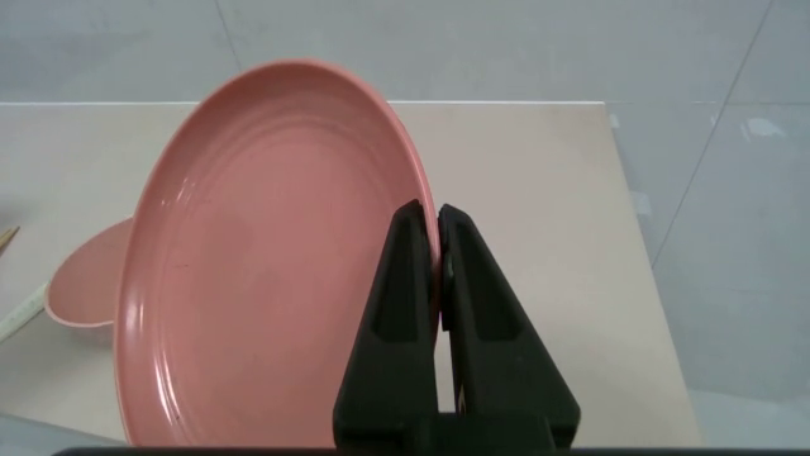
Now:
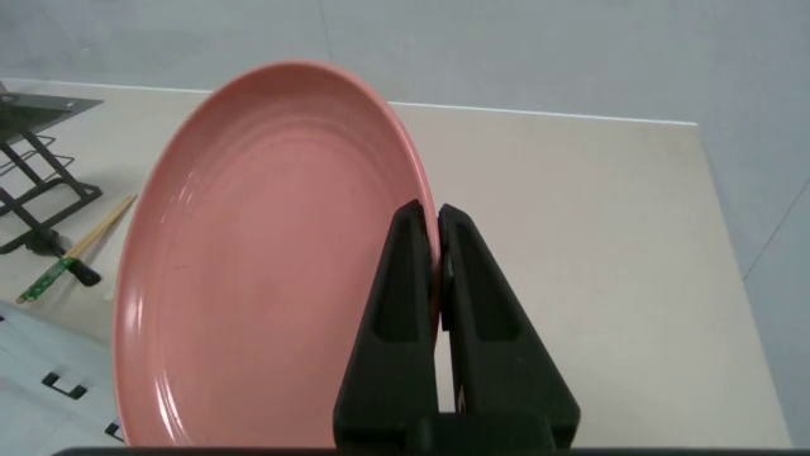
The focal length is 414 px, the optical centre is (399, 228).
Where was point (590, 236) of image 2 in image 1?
[507, 224]
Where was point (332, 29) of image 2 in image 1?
[236, 30]
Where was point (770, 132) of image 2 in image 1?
[669, 106]
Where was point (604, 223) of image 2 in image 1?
[520, 209]
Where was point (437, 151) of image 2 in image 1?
hidden
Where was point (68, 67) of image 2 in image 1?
out of view
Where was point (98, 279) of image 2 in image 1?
out of view
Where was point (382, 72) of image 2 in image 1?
hidden
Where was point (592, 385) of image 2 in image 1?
hidden
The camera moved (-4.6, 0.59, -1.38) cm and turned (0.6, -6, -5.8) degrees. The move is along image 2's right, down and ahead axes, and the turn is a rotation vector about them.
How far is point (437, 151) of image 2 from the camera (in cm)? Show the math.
Match in image 1: hidden, so can't triangulate
Estimated depth ≈ 62.8 cm
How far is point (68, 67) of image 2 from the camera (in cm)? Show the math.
Match in image 1: out of view, so can't triangulate
Estimated depth ≈ 111.6 cm
